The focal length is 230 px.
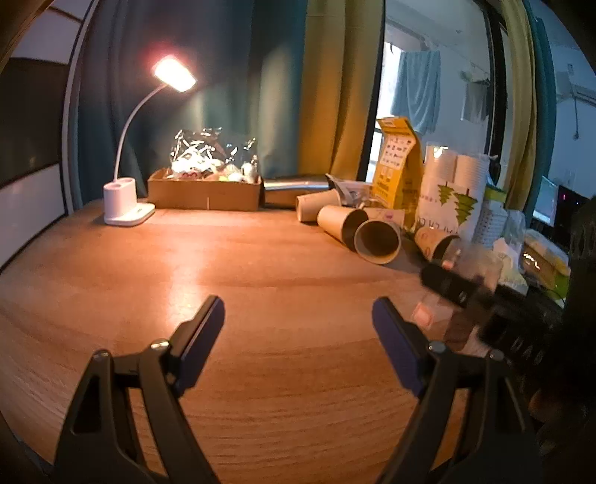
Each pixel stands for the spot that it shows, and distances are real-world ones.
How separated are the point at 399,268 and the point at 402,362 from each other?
296 millimetres

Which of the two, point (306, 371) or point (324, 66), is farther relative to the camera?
point (324, 66)

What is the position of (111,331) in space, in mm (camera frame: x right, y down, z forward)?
(-179, 87, 155)

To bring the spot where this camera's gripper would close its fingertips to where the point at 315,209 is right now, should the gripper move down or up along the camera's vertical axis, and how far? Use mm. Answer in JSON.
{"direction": "up", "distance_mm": 100}

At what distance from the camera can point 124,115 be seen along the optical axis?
0.361m

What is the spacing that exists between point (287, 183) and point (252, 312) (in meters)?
0.355

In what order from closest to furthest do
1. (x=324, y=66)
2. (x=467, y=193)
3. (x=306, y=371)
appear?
(x=306, y=371) < (x=467, y=193) < (x=324, y=66)

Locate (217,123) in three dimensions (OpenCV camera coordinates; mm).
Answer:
(-194, -294, 487)

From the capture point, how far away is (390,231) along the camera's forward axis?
345mm

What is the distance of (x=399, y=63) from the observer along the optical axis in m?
1.245

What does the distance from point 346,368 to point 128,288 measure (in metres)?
0.251

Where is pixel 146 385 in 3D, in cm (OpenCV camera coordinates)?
(-4.7, 4.5, 5.0)

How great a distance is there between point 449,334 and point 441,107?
6.549 ft

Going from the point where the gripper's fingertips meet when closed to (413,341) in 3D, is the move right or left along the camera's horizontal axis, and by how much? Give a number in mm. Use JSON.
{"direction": "right", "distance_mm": 47}

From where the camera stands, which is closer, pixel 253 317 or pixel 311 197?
pixel 253 317

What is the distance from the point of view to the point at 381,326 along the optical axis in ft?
0.336

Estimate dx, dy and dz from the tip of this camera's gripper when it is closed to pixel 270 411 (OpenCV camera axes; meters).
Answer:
(-0.018, 0.087, 0.001)

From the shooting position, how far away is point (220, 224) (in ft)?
1.361

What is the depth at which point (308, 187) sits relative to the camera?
51.7 cm

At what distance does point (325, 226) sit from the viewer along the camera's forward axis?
41.7 cm

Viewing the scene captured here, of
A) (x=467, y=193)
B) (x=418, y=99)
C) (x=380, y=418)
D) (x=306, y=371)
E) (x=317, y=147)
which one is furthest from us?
(x=418, y=99)

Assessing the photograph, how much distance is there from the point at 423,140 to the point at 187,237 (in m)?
1.724

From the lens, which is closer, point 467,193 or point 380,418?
point 380,418

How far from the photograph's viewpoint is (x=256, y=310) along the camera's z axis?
0.230 m

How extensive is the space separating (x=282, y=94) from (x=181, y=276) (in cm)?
42.2

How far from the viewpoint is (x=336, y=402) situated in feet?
0.469

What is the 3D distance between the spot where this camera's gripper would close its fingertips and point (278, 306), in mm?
116
